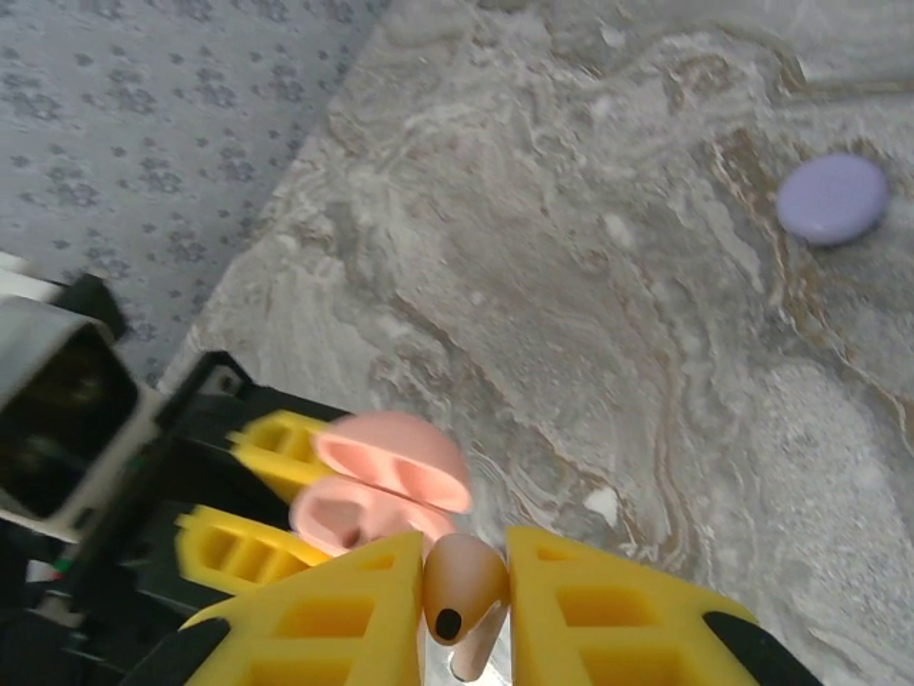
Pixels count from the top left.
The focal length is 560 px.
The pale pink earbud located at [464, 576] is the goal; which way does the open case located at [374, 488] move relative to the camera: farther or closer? closer
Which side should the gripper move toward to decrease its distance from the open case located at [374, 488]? left
